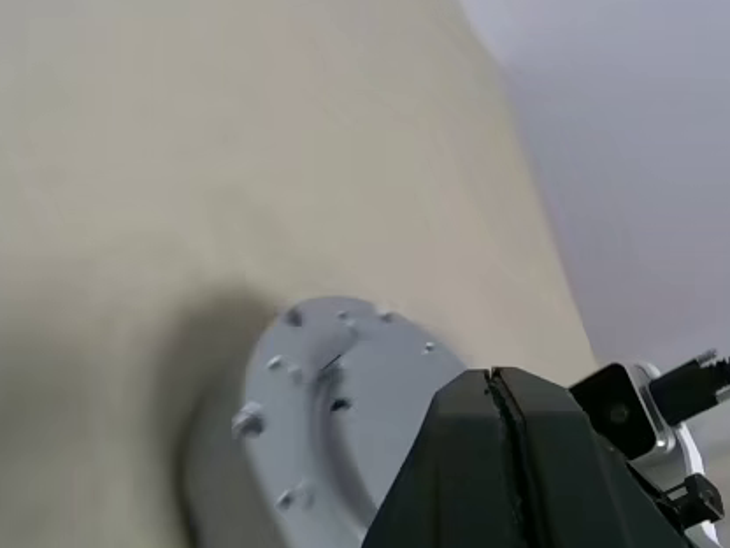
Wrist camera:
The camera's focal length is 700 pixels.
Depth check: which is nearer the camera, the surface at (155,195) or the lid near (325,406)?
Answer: The lid near (325,406).
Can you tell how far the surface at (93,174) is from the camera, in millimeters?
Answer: 181mm.
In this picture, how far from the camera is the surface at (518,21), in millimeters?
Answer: 785mm.
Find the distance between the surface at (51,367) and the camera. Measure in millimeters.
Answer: 145mm.
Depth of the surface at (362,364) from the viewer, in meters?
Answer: 0.181m.
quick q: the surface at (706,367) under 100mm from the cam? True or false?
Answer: False.
